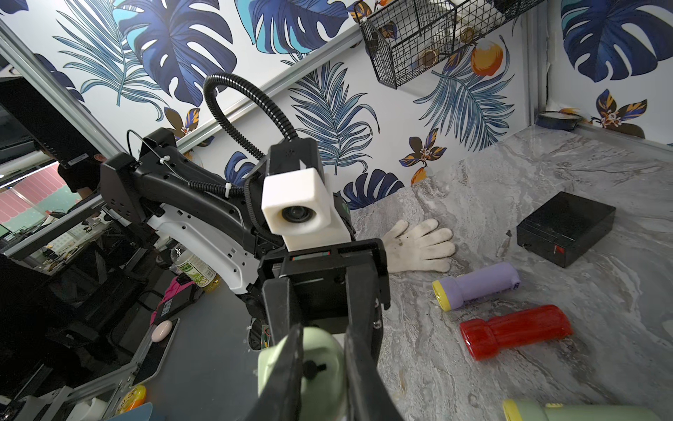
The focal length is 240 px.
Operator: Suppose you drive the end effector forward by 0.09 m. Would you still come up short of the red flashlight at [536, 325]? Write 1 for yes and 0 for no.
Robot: 1
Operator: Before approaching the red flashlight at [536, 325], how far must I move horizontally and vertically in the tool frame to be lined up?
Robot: right 0.265 m, down 0.171 m
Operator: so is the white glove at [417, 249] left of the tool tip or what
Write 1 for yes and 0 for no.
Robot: 0
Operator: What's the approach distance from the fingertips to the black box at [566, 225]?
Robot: about 0.238 m
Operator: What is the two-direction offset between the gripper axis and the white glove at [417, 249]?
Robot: right 0.188 m, down 0.207 m
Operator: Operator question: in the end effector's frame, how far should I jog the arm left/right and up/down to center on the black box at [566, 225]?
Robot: right 0.352 m, down 0.091 m
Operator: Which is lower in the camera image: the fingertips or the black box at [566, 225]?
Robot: the fingertips
